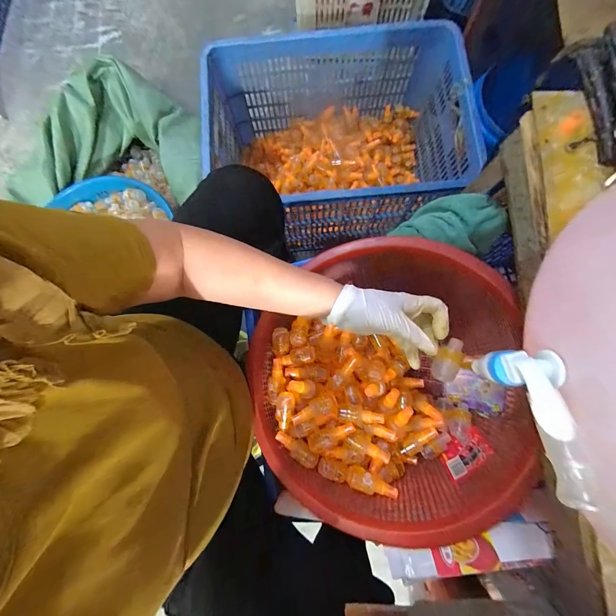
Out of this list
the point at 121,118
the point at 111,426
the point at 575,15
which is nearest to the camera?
the point at 111,426

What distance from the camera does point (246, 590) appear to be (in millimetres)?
462

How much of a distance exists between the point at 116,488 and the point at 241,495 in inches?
21.49

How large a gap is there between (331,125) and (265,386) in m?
0.823

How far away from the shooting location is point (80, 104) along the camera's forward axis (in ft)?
2.610

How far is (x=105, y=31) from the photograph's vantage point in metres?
1.009

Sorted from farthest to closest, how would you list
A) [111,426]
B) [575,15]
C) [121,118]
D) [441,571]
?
[121,118] → [575,15] → [441,571] → [111,426]

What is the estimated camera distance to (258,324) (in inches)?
19.52

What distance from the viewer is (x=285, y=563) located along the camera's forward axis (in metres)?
0.499

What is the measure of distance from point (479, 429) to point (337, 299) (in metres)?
0.340

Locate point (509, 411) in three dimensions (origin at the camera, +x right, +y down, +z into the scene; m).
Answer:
(0.299, 0.153, 0.406)

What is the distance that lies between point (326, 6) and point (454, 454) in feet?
4.109

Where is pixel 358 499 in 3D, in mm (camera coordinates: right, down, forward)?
(78, 294, 422)

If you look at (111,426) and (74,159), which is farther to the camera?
(74,159)

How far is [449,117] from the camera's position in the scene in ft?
2.344

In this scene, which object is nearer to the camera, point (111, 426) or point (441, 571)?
point (111, 426)

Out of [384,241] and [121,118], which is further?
[121,118]

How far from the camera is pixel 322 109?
2.740 feet

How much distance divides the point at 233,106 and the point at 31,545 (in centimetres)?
96.1

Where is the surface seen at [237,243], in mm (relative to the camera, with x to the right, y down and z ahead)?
(-86, -79, 333)

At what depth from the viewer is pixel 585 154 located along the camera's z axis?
0.296 m

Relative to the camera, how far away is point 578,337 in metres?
0.319

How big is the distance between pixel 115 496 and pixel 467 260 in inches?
18.55
